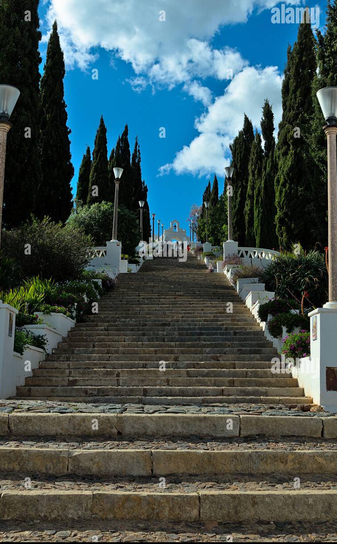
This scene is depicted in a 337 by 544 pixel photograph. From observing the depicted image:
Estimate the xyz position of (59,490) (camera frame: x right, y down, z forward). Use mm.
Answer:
(-958, 1909, 4108)

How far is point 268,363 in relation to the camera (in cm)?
927

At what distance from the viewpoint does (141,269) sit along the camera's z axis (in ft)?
75.0

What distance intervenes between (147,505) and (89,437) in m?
1.43

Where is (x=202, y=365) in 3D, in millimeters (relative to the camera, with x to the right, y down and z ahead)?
(648, 1804, 9084)

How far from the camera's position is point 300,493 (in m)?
4.16

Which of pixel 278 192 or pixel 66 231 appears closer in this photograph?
pixel 66 231

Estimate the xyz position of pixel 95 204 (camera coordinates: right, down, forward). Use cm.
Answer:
(-390, -362, 2499)

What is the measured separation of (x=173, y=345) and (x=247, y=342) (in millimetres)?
1637

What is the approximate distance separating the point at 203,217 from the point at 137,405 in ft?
134

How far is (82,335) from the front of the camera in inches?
438

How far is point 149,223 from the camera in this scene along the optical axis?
5193 cm

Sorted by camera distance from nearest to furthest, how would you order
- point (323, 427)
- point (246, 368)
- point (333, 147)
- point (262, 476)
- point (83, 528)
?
point (83, 528), point (262, 476), point (323, 427), point (333, 147), point (246, 368)

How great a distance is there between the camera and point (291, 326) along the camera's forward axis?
30.9 feet

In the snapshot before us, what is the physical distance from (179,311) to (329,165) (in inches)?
268

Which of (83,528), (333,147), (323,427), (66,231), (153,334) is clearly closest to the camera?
(83,528)

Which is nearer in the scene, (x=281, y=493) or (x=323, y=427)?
(x=281, y=493)

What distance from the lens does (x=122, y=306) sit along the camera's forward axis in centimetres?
1361

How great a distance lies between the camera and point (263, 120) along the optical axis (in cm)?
3377

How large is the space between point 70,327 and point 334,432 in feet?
24.0

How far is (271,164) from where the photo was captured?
27.9 m

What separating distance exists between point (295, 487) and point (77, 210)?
80.3 feet
